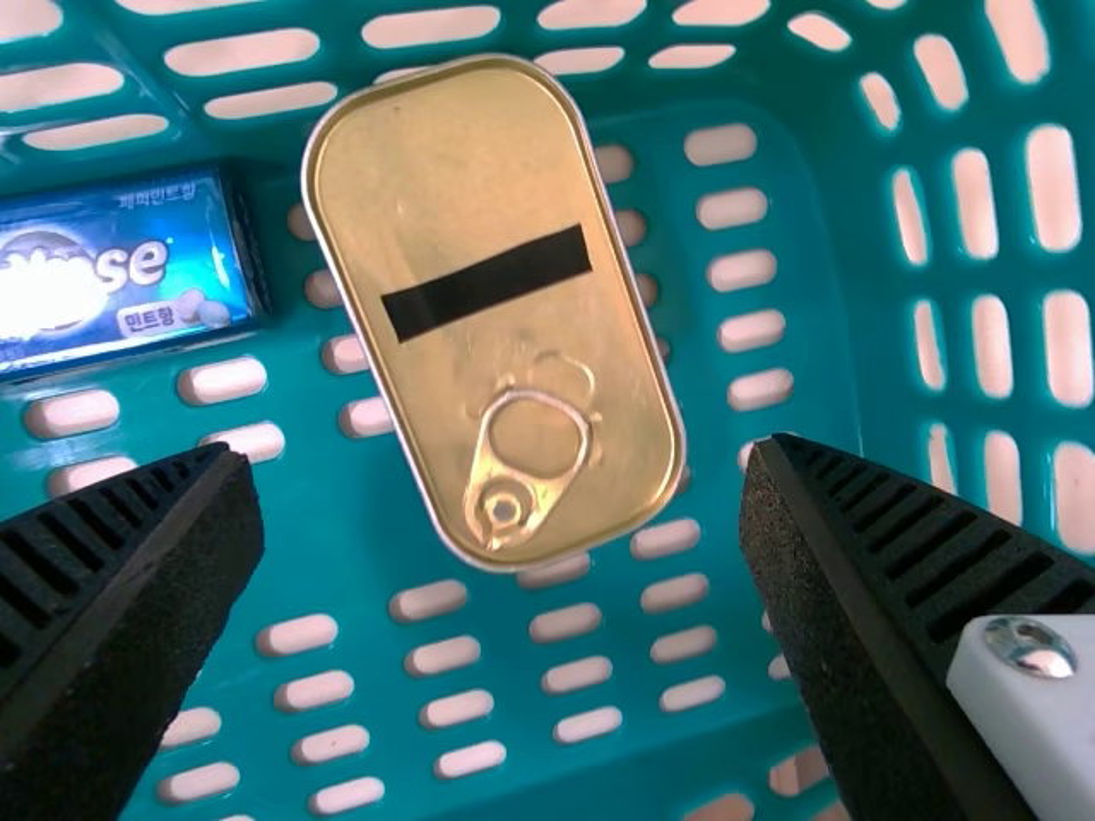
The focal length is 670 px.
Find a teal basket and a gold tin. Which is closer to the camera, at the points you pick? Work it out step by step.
Teal basket: pixel (849, 187), depth ≈ 18.3 cm
Gold tin: pixel (457, 204), depth ≈ 13.2 cm
Depths: 13.2 < 18.3
Closer: gold tin
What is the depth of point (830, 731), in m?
0.083
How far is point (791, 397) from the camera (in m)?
0.202
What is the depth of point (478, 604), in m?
0.194
